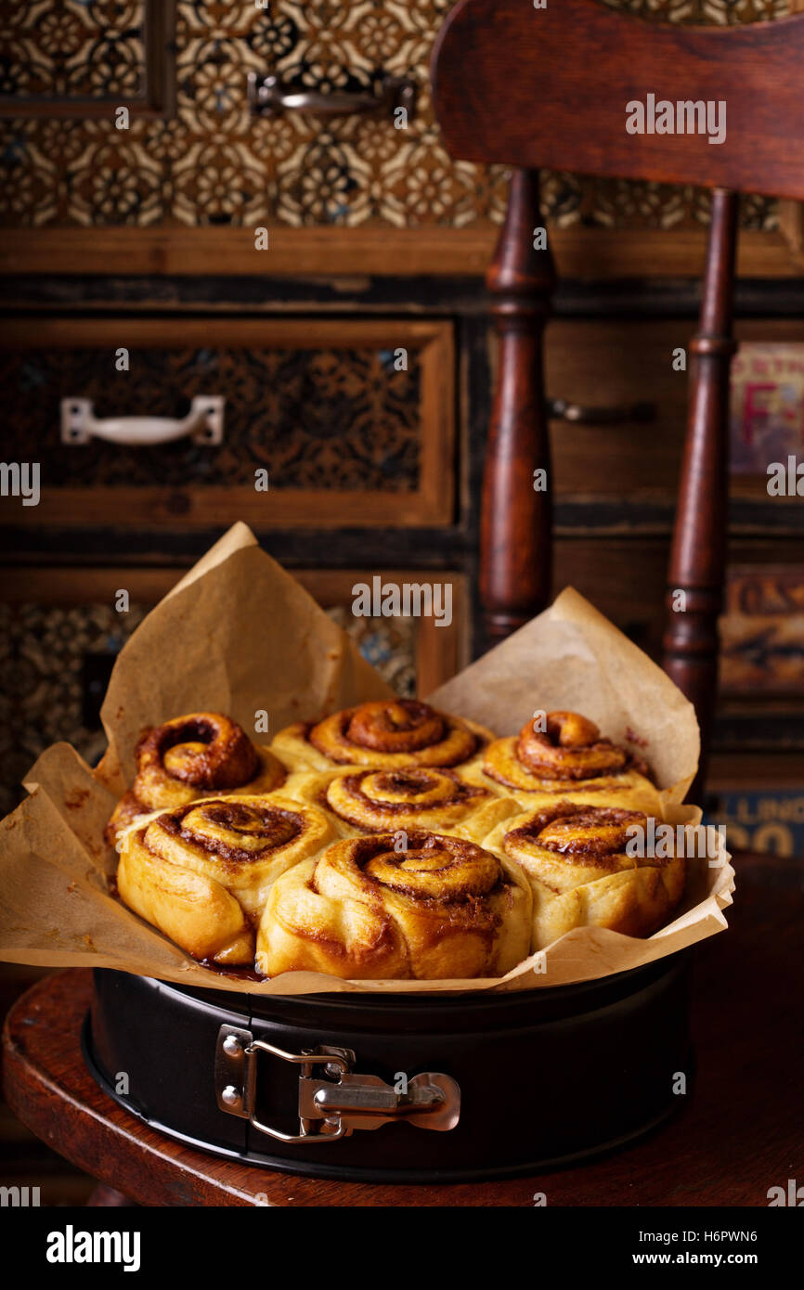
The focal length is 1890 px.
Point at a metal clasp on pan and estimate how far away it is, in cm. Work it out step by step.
Position in the image: (330, 1090)
Edge pixels: (215, 1072), (459, 1114)
Size in the image = √((459 − 215)² + (1114 − 1072)²) = 248 px
Real size ≈ 8.4 cm
Distance = focal length × real size ÷ size in the image = 1890 × 8.4 ÷ 248 = 64.0 cm
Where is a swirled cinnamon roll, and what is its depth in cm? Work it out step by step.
Position in the image: (396, 912)
Edge pixels: (262, 920), (531, 902)
Size in the image = √((531 − 262)² + (920 − 902)²) = 270 px
Real size ≈ 9.6 cm
Distance = focal length × real size ÷ size in the image = 1890 × 9.6 ÷ 270 = 67.2 cm
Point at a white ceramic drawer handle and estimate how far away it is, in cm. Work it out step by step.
Position in the image: (143, 426)
Edge pixels: (62, 426), (222, 423)
Size in the image = √((222 − 62)² + (426 − 423)²) = 160 px
Real size ≈ 9.7 cm
Distance = focal length × real size ÷ size in the image = 1890 × 9.7 ÷ 160 = 114.6 cm
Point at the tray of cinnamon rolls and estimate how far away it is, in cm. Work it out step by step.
Position in the image: (389, 843)
Edge pixels: (110, 843), (683, 858)
Size in the image = √((683 − 110)² + (858 − 843)²) = 573 px
Real size ≈ 21.8 cm
Distance = focal length × real size ÷ size in the image = 1890 × 21.8 ÷ 573 = 71.9 cm
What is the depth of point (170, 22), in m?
1.12
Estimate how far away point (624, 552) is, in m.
1.17
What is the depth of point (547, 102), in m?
0.96
